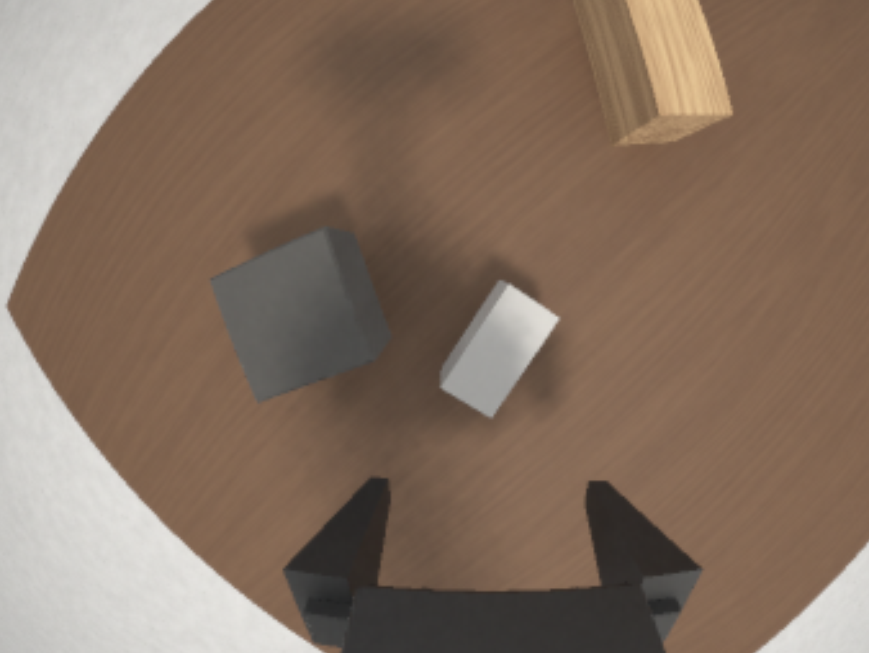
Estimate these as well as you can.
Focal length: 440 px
How far does the block at [497, 348] sit to either side of the jaws in metres? 0.004m to the right
gripper to the block at [649, 44]: go left or go right? Right
How far in front of the tool tip does the block at [302, 312] sit along the gripper's pointing direction, ignoring sideways offset in metres? Approx. 0.012m
Estimate the left/right move needed to align the gripper with the block at [302, 312]. (Unit: metres) 0.065m to the left
